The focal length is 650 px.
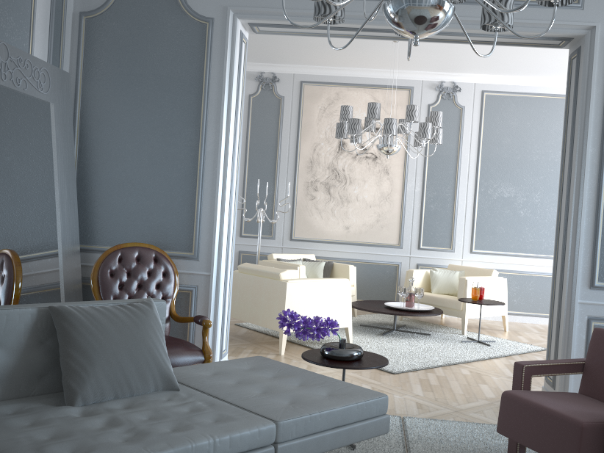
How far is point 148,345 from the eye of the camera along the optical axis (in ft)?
7.82

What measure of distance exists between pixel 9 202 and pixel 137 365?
1.36 m

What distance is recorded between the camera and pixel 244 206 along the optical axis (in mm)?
7576

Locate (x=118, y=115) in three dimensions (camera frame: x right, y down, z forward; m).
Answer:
(-1.10, -0.67, 3.96)

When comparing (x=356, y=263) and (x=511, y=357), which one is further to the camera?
(x=356, y=263)

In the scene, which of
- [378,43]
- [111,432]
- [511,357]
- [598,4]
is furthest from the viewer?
[378,43]

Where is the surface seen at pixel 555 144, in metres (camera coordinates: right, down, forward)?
(2.84, -0.92, 7.19)

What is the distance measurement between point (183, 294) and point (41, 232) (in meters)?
0.88

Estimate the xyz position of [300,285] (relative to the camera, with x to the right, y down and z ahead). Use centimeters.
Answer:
(-1, 45, 496)

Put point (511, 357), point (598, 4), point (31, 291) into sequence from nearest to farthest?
point (31, 291) → point (598, 4) → point (511, 357)

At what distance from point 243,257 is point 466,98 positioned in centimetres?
313

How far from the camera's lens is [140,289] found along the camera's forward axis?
3680 millimetres

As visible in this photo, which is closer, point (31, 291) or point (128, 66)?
point (31, 291)

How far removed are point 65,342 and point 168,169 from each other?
6.06 ft

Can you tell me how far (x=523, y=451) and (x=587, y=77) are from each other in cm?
213

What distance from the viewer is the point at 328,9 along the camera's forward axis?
2.39m

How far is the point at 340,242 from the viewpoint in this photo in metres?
7.45

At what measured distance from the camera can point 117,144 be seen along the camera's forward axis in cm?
397

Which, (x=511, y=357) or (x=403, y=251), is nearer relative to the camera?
(x=511, y=357)

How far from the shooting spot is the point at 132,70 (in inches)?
156

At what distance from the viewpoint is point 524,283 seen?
7249 millimetres

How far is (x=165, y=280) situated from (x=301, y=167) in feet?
12.9

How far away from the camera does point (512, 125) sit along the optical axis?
7.24 metres
